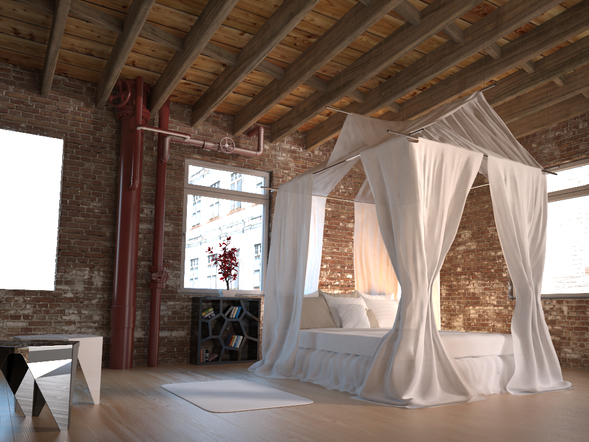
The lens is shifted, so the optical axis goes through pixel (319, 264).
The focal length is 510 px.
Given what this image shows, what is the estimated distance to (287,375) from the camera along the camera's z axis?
5.14m

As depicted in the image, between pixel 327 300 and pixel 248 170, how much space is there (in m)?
2.41

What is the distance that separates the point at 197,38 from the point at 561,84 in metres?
4.22

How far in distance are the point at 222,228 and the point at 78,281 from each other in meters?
1.94

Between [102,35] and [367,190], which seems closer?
[102,35]

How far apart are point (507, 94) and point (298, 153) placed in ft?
9.87

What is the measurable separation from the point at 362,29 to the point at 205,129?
294cm

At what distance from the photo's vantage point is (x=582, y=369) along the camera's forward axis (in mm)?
6312

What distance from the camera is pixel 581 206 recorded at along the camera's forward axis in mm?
6551

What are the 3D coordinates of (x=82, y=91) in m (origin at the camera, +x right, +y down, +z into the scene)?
(-2.83, -2.06, 6.02)

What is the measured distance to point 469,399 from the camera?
404 centimetres

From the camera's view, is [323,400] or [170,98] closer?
[323,400]

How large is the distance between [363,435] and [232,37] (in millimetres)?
4181

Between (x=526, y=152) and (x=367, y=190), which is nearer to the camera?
(x=526, y=152)

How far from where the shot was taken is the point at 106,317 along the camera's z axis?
6000 mm

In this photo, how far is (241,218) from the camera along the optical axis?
7.12m

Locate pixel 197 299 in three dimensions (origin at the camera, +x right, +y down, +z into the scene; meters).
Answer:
(-1.55, 0.44, 6.41)

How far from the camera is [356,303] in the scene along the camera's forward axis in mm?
6091

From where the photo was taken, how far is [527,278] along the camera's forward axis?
4.71 meters

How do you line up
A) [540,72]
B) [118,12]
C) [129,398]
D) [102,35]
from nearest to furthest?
[129,398] → [118,12] → [102,35] → [540,72]

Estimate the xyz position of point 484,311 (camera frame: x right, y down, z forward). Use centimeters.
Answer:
(248, 69, 762)

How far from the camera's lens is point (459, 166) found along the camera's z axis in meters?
4.35

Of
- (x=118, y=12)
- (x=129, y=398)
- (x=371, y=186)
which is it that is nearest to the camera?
(x=129, y=398)
